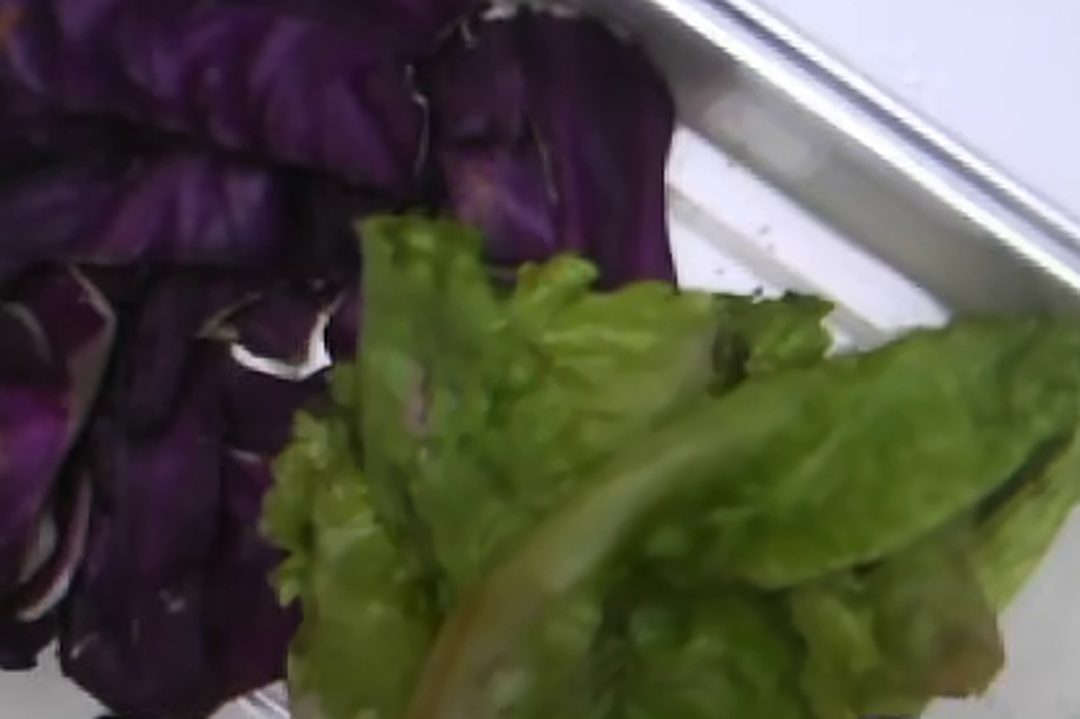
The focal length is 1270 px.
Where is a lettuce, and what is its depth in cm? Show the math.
Position in the image: (670, 571)
Edges: (270, 542), (1001, 661)
Span in the image = √((1001 − 270)² + (661 − 542)²) = 741 px
Real span ≈ 10.0 cm
Depth = focal length × real span / span in the image = 1270 × 10.0 / 741 = 17.1 cm
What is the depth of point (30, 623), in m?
0.189
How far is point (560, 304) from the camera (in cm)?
16.5
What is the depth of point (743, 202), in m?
0.187
